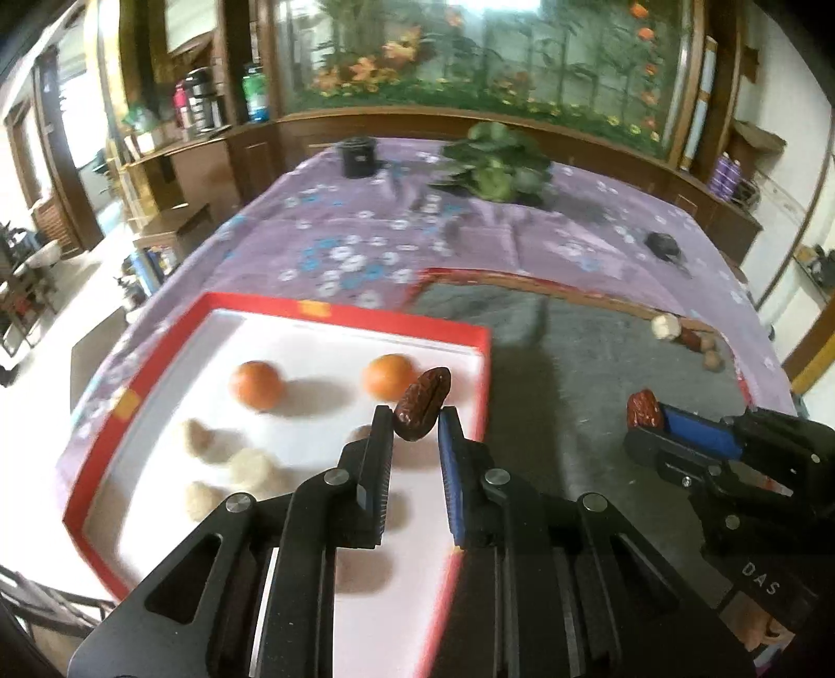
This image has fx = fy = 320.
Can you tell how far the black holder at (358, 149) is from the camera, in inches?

It's about 17.7 in away.

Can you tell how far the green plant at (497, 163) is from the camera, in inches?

It's about 14.9 in away.

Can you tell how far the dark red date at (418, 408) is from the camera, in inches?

It's about 4.6 in away.

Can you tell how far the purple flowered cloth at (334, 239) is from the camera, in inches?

It's about 14.0 in away.

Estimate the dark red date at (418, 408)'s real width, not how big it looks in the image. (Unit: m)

Maybe 0.015 m.

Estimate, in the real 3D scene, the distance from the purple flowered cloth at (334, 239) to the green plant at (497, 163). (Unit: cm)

Just about 23.9 cm.

